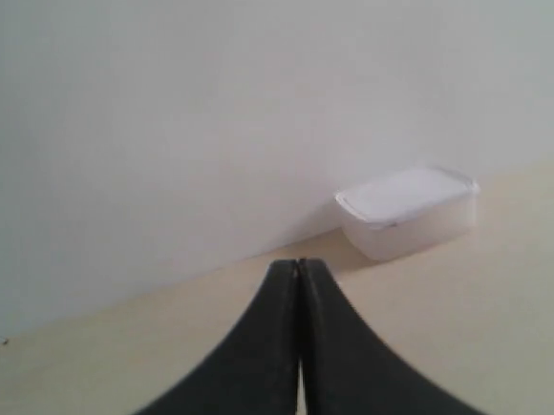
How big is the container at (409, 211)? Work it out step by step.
Actual span ≈ 20.2 cm
Edge pixels: (343, 231), (479, 190)
Span in pixels = √((479 − 343)² + (231 − 190)²) = 142 px
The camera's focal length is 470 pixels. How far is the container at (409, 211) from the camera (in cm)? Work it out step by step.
Distance from the camera = focal length × actual span ÷ span in pixels = 470 × 20.2 ÷ 142 = 66.9 cm
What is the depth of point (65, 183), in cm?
61.5
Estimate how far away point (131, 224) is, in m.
0.66
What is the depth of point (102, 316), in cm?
66.3
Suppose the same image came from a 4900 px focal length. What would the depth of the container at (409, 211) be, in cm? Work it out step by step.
Distance from the camera = focal length × actual span ÷ span in pixels = 4900 × 20.2 ÷ 142 = 697.0 cm
